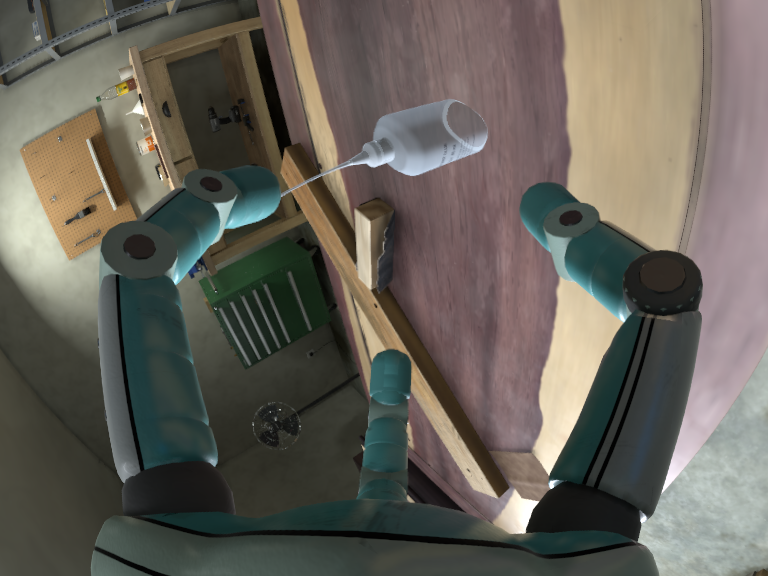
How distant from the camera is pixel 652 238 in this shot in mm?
189

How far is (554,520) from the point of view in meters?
0.044

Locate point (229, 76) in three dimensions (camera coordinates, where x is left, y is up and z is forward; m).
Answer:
(1.066, 1.459, 2.197)

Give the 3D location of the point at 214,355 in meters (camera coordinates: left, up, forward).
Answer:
(1.528, -0.609, 3.164)

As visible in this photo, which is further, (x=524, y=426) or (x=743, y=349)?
(x=524, y=426)

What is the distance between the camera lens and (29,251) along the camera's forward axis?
73.69 inches

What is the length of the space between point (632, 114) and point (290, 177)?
49.1 cm

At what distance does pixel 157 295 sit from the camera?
0.208 ft

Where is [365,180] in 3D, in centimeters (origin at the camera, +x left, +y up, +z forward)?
(2.2, 12.6, 43.5)

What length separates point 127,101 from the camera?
1971mm

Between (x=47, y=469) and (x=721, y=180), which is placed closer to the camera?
(x=721, y=180)

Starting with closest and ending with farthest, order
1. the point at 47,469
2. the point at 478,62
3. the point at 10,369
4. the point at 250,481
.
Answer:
the point at 478,62, the point at 47,469, the point at 10,369, the point at 250,481

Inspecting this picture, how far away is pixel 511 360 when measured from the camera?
1.202 feet

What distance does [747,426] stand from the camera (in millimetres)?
716

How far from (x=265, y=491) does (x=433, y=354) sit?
12.032 feet

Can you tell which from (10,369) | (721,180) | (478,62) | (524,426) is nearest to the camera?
(721,180)

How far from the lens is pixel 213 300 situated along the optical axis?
2532 millimetres

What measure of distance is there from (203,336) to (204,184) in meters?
3.339

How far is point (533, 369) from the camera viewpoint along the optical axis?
343 mm

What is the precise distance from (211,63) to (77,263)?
1.753 meters

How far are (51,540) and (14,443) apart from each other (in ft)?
2.318

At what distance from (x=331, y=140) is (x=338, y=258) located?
0.567 ft

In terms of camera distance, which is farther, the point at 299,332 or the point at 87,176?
the point at 299,332
